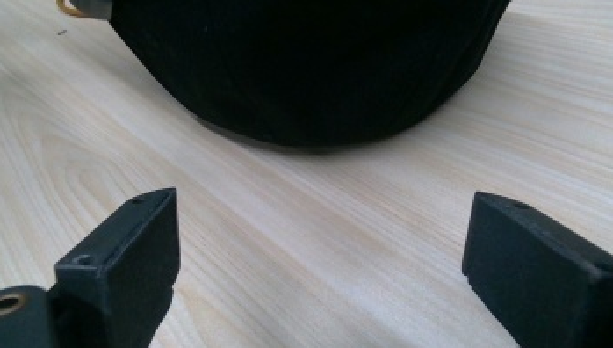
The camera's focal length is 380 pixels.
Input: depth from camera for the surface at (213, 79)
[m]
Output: It's roughly 0.163 m from the lens.
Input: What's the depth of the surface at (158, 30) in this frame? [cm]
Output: Approximately 15.3 cm.
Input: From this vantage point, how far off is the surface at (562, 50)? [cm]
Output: Depth: 21.1 cm.
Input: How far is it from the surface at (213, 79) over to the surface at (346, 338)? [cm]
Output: ~11.5 cm
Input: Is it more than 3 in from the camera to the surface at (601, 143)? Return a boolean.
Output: true
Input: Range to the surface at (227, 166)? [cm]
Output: Its depth is about 18.7 cm.
